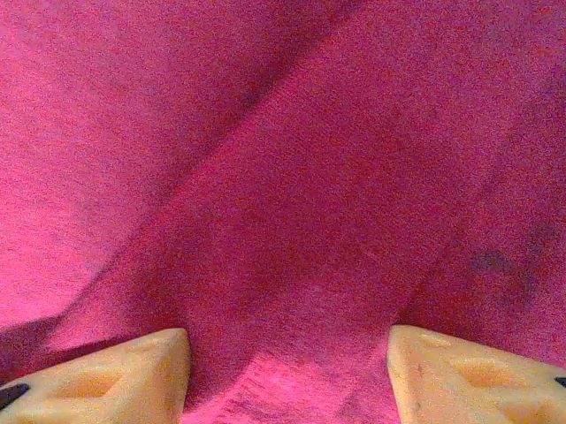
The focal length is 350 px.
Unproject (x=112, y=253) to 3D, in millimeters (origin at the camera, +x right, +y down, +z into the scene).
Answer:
(-46, 11, 92)

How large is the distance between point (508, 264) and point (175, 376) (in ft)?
0.288

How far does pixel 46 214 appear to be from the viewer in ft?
0.299

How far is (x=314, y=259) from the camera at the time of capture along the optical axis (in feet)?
0.297

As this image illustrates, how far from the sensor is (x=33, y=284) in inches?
3.56

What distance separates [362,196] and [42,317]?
0.090 m

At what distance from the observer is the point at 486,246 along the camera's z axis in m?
0.087

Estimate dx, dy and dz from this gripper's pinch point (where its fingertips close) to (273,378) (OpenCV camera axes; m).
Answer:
(-0.004, 0.009, -0.002)

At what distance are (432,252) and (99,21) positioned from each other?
3.89 inches

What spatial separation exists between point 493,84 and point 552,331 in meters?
0.066

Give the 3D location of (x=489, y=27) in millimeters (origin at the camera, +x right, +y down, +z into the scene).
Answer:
(46, -41, 76)

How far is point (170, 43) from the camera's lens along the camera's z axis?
0.082 metres

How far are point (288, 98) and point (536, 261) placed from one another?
75 millimetres

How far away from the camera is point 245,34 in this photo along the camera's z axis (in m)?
0.080

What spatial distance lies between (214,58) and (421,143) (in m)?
0.054

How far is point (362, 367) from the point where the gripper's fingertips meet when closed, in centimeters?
2.1

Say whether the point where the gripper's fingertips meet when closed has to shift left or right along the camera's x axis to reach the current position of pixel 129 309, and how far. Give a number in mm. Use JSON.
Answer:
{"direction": "left", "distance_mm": 42}

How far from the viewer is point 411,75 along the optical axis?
81 millimetres

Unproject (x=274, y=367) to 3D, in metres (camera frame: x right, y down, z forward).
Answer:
(-0.003, 0.041, 0.091)

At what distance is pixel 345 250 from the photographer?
3.53 inches

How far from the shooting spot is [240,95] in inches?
3.36
